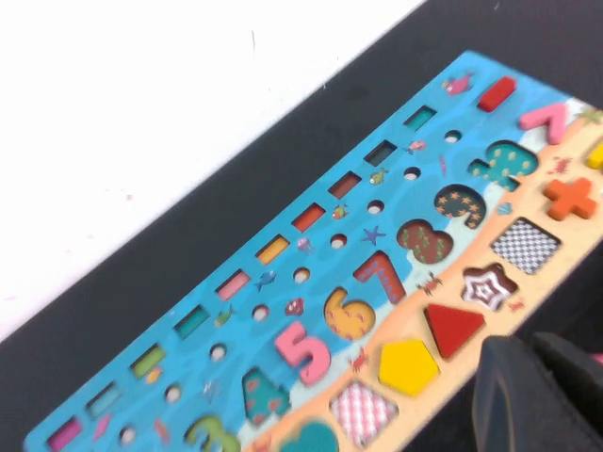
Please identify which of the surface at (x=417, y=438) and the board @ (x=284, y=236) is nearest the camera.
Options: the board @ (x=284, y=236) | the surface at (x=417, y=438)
the surface at (x=417, y=438)
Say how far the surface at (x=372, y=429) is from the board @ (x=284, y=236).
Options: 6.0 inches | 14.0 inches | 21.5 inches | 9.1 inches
6.0 inches
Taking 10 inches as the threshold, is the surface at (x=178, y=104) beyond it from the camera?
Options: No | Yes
Yes
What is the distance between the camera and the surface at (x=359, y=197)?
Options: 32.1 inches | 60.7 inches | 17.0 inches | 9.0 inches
17.0 inches
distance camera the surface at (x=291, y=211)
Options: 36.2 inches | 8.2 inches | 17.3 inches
17.3 inches
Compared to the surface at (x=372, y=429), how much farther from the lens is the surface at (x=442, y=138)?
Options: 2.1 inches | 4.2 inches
4.2 inches
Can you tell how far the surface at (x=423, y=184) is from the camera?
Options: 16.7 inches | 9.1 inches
16.7 inches
